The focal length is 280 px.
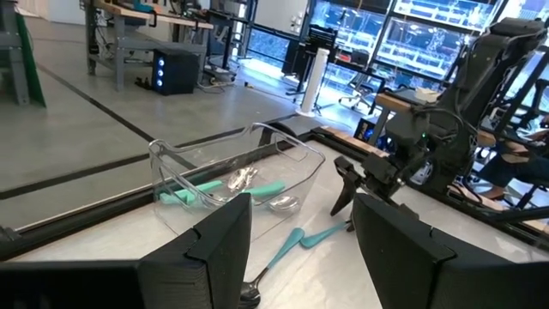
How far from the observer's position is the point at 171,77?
3.246m

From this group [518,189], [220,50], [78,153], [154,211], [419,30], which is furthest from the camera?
[220,50]

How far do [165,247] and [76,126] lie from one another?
2682 millimetres

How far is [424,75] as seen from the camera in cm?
393.2

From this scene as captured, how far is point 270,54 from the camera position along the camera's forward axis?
489.9 centimetres

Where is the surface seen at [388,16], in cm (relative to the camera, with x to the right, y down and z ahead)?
(159.3, -201.7, 395.8)

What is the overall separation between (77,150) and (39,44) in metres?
3.069

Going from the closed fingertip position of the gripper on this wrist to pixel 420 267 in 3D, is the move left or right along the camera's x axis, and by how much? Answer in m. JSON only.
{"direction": "right", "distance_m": 0.023}

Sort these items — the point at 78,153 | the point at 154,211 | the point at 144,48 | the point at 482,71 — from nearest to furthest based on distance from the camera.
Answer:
1. the point at 154,211
2. the point at 482,71
3. the point at 78,153
4. the point at 144,48

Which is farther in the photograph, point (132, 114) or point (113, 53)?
point (113, 53)

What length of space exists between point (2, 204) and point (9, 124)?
99.5 cm

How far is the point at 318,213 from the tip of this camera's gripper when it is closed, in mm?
427

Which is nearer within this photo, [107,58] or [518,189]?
[518,189]

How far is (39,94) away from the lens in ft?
7.861

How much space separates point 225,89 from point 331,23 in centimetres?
193.6

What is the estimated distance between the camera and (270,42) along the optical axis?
4.837 meters

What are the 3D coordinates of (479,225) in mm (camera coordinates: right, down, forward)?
(468, 158, 637)

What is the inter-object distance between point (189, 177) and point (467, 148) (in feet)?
1.915

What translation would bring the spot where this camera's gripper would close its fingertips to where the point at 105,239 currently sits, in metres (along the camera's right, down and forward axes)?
(-0.232, 0.087, 0.244)

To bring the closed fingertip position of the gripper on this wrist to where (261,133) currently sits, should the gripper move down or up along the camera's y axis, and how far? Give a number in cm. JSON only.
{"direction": "up", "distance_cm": 7.4}

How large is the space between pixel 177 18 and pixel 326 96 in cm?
245.2

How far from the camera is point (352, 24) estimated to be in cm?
414.5

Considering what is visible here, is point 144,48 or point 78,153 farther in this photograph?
point 144,48

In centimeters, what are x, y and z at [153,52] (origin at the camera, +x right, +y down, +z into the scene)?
(-148.4, -124.7, 329.8)

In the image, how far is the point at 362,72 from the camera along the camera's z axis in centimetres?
408.9

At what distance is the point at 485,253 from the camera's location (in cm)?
6.2

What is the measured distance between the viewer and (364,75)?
4141 mm
